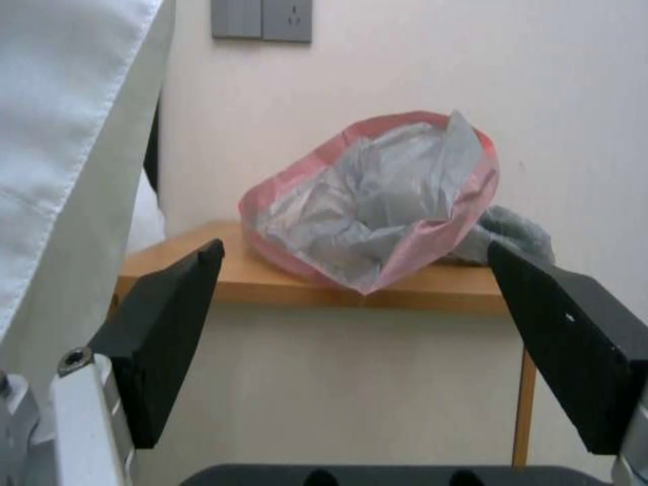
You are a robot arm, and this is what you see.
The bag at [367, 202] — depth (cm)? 29.2 centimeters.
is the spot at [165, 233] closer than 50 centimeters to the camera No.
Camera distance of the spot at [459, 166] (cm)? 25.4 centimeters.
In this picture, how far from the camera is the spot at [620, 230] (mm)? 613 millimeters.
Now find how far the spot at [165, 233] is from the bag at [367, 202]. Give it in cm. 43.9 centimeters.
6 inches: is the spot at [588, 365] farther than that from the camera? No.
